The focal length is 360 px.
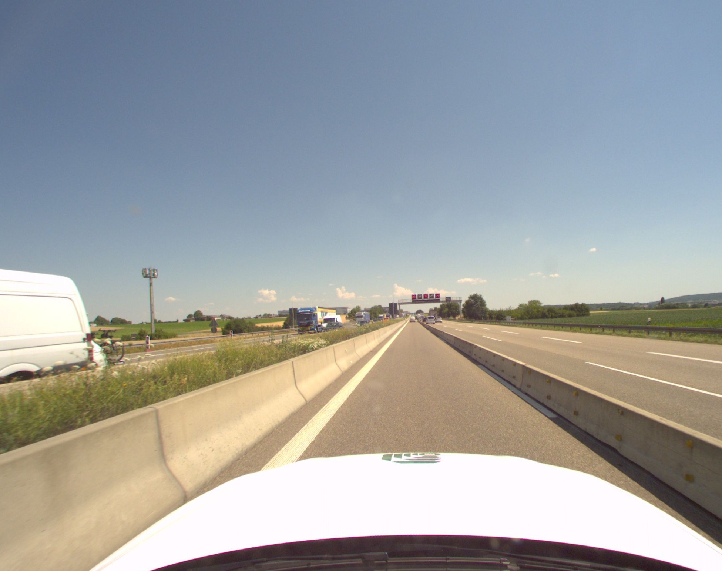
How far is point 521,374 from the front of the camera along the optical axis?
7.06 meters

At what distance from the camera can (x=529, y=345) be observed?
17584 mm

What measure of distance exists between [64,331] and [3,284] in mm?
1242

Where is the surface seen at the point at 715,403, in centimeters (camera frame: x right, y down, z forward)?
(600, 195, 521)

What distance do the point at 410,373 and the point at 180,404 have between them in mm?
6986

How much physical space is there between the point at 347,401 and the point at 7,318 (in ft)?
19.6

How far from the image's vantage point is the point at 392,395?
695 cm

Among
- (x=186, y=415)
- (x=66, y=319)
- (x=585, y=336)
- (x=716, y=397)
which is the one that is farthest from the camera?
(x=585, y=336)

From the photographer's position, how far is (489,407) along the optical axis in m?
5.73

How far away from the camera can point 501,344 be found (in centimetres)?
1885

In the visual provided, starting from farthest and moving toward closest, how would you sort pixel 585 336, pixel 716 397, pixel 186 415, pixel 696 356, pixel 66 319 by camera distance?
1. pixel 585 336
2. pixel 696 356
3. pixel 66 319
4. pixel 716 397
5. pixel 186 415

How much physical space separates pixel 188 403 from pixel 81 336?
6118mm

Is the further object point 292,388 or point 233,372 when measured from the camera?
point 292,388

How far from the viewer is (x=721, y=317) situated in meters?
62.1

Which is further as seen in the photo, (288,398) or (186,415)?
(288,398)

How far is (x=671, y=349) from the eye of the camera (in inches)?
525

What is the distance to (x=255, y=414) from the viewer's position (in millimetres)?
4926

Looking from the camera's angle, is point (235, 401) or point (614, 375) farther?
point (614, 375)

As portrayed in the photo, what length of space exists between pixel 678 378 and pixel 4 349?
13.5 m

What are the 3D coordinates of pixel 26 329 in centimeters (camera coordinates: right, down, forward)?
(-591, 82, 723)

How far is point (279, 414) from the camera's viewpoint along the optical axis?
5384mm

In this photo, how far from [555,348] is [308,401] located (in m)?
13.7

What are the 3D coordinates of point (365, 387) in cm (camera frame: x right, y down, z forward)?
(15, 225, 789)
